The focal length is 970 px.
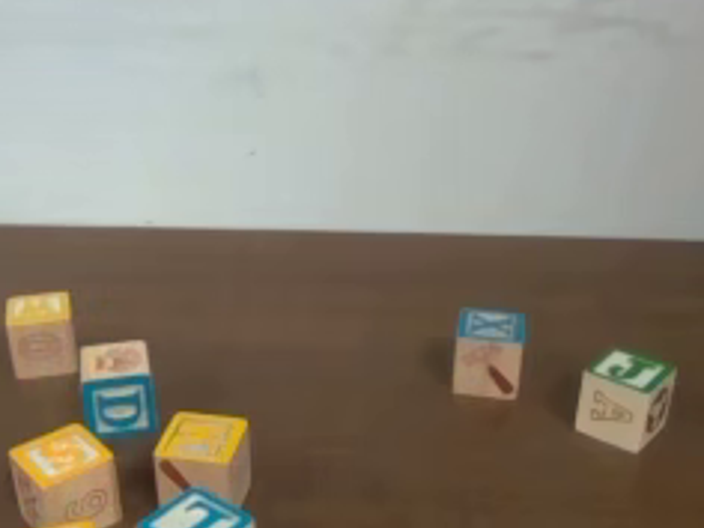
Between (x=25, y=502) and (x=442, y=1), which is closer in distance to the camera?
(x=25, y=502)

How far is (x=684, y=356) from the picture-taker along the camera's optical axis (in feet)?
1.617

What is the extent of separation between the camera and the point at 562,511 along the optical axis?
38.0cm

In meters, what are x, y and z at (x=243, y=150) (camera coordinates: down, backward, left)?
(-0.070, -0.610, 0.069)

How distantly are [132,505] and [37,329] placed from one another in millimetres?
116

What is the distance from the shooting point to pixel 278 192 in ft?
2.035

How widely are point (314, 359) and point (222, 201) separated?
178 millimetres

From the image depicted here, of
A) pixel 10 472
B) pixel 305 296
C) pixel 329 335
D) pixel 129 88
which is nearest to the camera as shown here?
pixel 10 472

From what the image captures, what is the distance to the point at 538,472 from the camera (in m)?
0.402

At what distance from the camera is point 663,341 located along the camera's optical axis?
506 mm

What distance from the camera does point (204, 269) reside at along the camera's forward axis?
1.883 feet

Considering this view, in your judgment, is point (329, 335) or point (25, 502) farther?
point (329, 335)

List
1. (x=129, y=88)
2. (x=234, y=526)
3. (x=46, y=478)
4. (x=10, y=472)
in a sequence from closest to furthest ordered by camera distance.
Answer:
(x=234, y=526), (x=46, y=478), (x=10, y=472), (x=129, y=88)

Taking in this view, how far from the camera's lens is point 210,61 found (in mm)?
586

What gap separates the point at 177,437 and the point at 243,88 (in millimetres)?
285

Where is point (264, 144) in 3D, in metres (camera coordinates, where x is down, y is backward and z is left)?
(-0.073, -0.607, 0.055)

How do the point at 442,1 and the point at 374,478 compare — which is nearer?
the point at 374,478

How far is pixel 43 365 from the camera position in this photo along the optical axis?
46.1 centimetres

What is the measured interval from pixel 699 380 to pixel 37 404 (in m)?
0.316

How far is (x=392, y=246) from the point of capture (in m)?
0.608

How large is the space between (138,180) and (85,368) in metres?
0.232

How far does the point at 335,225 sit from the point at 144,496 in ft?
0.929

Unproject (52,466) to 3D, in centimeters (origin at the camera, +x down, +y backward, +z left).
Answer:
(7.5, -34.9, 11.1)
